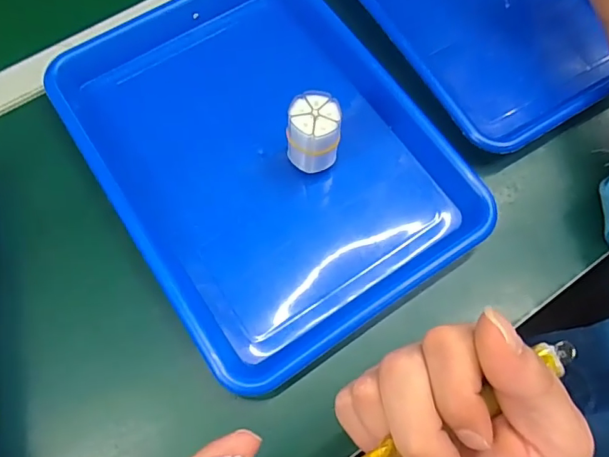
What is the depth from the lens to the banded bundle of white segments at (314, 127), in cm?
38.1
